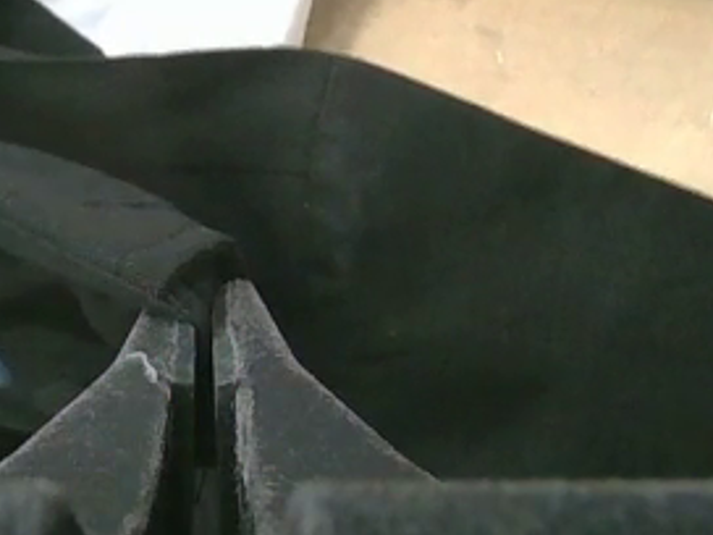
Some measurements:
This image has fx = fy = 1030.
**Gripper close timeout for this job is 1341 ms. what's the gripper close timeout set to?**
It's set to 1341 ms.

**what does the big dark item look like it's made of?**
It looks like woven fabric.

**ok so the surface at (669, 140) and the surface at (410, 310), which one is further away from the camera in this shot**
surface at (669, 140)

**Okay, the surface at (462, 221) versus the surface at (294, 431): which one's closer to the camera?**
surface at (294, 431)

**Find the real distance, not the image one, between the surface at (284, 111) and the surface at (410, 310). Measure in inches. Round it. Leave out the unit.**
2

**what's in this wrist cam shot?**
A two-fingered gripper is at a fold of dark fabric, with more of the dark cloth spread over a tan surface and something white at the top edge.

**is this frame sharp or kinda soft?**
It's fairly soft and low-res, with little detail in the dark areas.

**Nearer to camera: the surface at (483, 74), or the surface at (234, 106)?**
surface at (234, 106)

